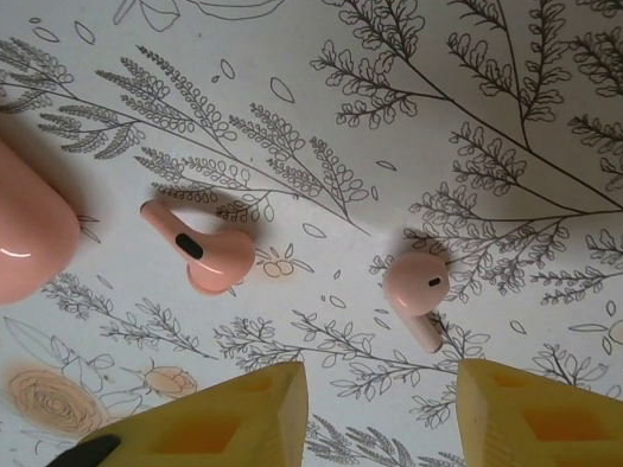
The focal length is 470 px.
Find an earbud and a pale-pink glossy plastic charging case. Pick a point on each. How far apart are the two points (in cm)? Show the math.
Earbud: at (415, 282), depth ≈ 11.6 cm
Pale-pink glossy plastic charging case: at (36, 225), depth ≈ 11.5 cm
Offset in the image plane ≈ 9.6 cm
Depth offset = 11.6 − 11.5 = 0.1 cm
Straight-line distance = √(offset in the image plane² + depth offset²) = √(9.6² + 0.1²) = 9.6 cm
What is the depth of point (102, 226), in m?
0.132
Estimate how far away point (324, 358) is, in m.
0.143
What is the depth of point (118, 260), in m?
0.137
